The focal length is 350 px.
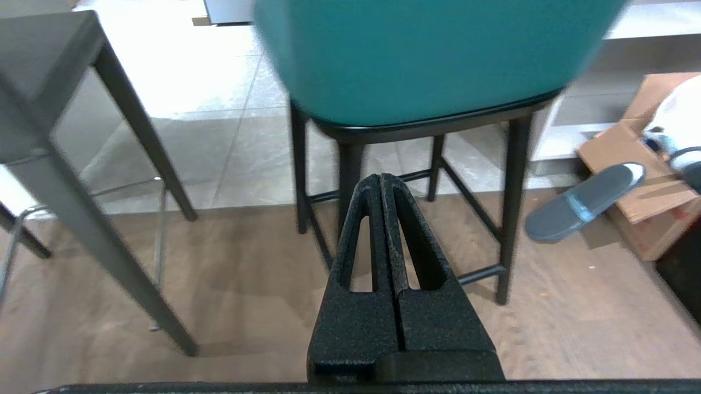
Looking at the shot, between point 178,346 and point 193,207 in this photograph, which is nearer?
point 178,346

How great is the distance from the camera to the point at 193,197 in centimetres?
109.7

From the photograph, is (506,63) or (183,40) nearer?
(506,63)

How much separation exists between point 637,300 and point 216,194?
115.6cm

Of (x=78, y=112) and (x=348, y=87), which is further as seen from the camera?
(x=78, y=112)

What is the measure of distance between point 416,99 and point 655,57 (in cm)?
132.8

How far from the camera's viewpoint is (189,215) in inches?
39.70

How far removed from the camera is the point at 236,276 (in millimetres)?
891

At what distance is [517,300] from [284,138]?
3.065 feet

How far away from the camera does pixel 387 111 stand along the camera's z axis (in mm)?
360

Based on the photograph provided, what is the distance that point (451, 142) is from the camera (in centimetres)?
127.3

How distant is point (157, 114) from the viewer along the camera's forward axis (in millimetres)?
1454

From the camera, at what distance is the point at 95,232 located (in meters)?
0.475

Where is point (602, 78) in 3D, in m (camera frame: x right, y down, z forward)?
(0.872, -0.425, 1.226)

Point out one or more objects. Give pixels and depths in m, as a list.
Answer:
- cardboard box (636, 158): 0.854 m
- slipper (584, 200): 0.871 m

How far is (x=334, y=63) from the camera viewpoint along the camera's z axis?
31.4 centimetres

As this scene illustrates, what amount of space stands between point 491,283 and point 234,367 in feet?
2.007

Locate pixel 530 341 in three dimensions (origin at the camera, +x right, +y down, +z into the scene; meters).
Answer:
(0.376, 0.304, 0.748)
